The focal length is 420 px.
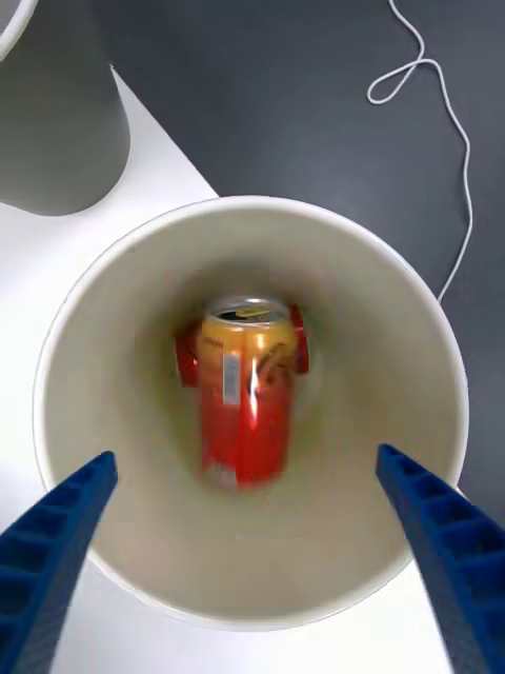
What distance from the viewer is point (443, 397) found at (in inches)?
8.02

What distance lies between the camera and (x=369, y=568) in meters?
0.199

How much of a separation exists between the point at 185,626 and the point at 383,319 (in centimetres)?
39.1

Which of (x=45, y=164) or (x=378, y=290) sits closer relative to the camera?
(x=378, y=290)

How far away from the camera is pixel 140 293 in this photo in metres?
0.241

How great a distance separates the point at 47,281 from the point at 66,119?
20.9 centimetres

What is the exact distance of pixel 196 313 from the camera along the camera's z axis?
36.7 cm

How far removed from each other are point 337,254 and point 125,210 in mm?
294

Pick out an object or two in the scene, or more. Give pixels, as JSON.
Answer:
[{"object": "can", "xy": [243, 395]}]

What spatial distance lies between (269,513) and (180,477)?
0.070 metres

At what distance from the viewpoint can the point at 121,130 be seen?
0.367 m

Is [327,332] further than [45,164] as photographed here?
Yes

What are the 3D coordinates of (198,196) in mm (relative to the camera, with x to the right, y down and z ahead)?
(-52, -150, 431)

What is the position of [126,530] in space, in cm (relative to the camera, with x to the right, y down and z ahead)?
(-6.4, 10.1, 21.8)

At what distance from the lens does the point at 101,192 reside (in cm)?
41.3

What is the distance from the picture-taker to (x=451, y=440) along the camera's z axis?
196 mm

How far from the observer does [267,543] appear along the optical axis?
0.814ft

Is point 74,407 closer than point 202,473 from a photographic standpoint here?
Yes
